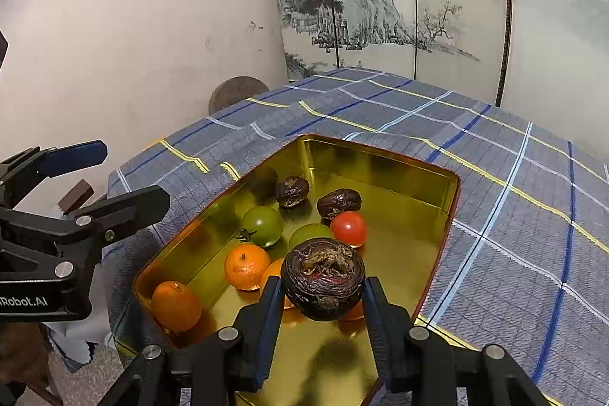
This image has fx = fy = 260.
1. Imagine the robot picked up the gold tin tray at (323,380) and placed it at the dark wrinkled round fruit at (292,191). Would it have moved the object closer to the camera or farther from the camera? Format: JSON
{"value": "farther"}
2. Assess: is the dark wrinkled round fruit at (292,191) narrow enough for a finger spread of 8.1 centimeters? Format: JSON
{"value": true}
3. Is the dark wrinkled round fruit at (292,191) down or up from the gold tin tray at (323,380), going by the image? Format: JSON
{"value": "up"}
